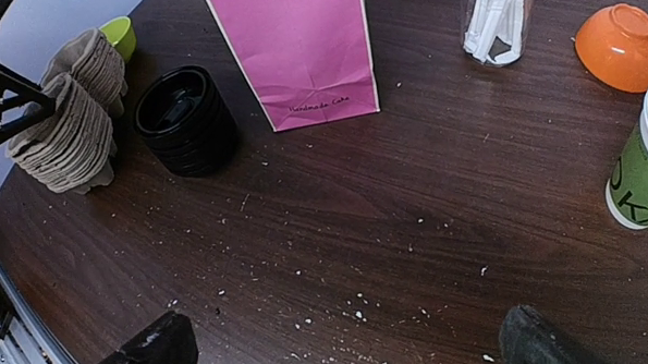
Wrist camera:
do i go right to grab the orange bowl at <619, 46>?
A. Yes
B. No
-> A
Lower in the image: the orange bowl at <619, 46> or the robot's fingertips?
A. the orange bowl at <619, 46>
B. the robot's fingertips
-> B
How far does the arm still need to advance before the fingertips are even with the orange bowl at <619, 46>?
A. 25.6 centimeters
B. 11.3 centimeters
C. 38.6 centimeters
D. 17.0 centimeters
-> A
